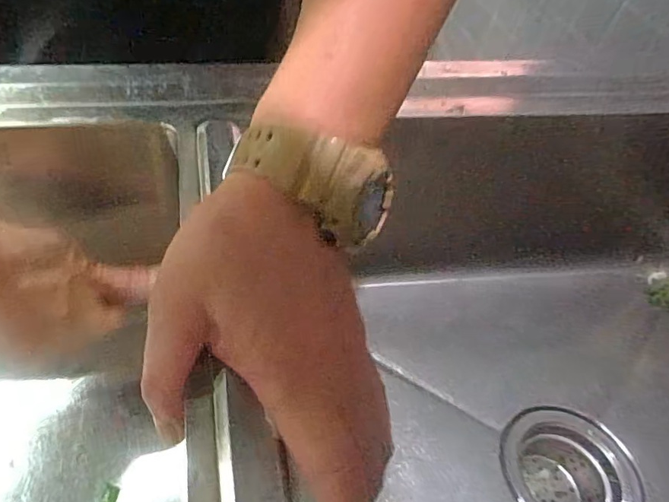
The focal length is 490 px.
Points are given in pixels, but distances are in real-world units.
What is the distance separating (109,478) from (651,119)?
2.575ft

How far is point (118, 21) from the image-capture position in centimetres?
42.8

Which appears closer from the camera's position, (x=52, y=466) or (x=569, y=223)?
(x=52, y=466)

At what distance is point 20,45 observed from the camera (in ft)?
1.392

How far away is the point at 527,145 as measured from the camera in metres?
0.916

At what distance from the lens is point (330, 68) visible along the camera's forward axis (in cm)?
22.1

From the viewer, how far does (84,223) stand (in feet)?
1.244

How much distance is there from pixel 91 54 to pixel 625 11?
2.390 feet

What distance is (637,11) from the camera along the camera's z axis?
754mm

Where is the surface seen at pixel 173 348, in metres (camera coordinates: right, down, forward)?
(-0.070, 0.042, 0.204)

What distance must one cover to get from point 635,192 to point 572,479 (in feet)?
1.353

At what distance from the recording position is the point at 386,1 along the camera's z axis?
0.744ft

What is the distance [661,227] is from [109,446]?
664 mm

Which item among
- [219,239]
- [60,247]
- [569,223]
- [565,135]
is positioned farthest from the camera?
[565,135]

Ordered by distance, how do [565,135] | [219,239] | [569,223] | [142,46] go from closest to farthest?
1. [219,239]
2. [142,46]
3. [569,223]
4. [565,135]

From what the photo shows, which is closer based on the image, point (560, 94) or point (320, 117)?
point (320, 117)

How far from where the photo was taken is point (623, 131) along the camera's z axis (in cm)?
78.0

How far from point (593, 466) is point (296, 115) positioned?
41.3 centimetres

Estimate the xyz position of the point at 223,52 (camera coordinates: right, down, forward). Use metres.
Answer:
(-0.101, -0.177, 0.440)

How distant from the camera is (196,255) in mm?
209

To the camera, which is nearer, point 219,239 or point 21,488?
point 219,239

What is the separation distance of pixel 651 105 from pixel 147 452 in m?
0.761

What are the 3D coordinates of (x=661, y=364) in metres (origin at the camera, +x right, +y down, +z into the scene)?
(0.320, 0.115, 0.530)
